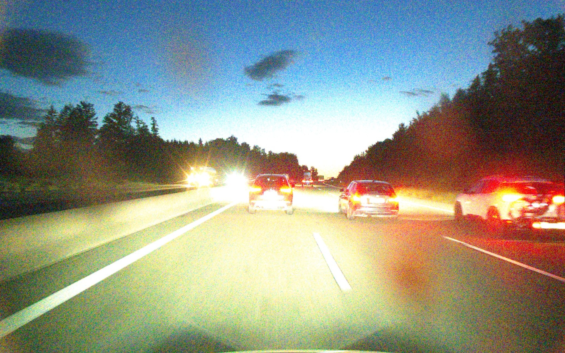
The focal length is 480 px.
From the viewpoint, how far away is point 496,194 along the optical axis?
13.5 m

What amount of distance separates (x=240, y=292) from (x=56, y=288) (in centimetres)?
245

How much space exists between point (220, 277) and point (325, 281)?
5.19 ft

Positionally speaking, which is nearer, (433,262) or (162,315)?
(162,315)

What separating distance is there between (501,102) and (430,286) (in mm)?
65700

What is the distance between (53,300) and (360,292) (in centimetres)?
389

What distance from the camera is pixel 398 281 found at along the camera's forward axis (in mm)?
7115

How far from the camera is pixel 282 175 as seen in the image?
56.5 feet

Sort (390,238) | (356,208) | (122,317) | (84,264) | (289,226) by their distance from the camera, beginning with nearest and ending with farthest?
(122,317) < (84,264) < (390,238) < (289,226) < (356,208)

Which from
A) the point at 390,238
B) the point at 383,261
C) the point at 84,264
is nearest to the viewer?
the point at 84,264

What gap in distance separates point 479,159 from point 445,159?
12.3m

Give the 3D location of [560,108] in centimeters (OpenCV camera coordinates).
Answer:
(3193, -732, 5556)

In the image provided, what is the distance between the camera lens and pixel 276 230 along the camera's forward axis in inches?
535

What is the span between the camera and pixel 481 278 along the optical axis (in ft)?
24.5

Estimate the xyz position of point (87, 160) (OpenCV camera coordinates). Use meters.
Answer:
(-32.62, -2.04, 77.56)

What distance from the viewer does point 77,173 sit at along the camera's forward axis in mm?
66072

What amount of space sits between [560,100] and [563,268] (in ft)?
182

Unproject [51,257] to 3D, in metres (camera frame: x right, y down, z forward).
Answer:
(-3.96, 1.34, 7.97)

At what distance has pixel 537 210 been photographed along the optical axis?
1160cm

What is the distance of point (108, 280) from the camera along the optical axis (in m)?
6.86

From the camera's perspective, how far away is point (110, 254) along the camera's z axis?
355 inches

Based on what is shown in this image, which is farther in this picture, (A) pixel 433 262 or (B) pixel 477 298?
(A) pixel 433 262

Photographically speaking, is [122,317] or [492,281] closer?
[122,317]
